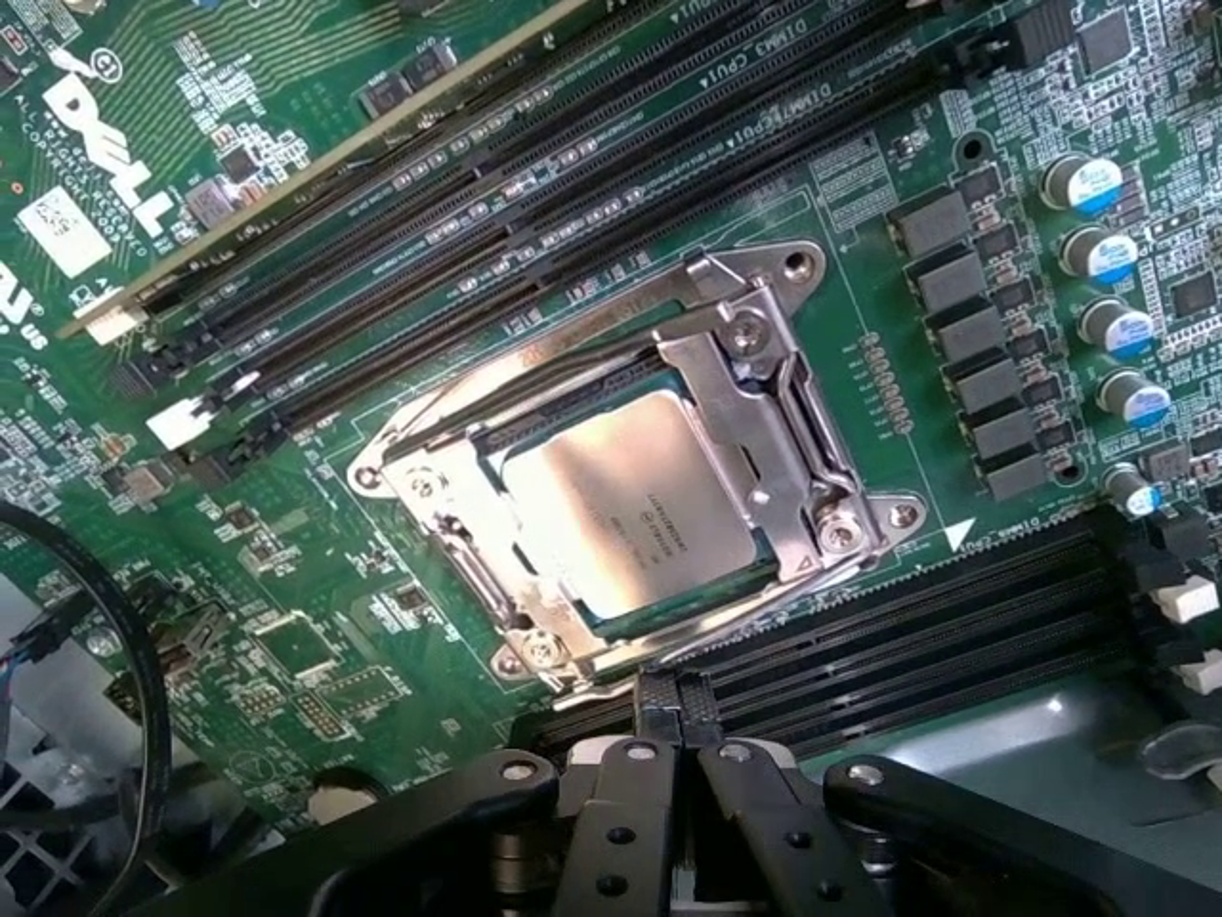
the cpu width (real) - 4 centimetres
the cpu z distance from camera - 15 centimetres
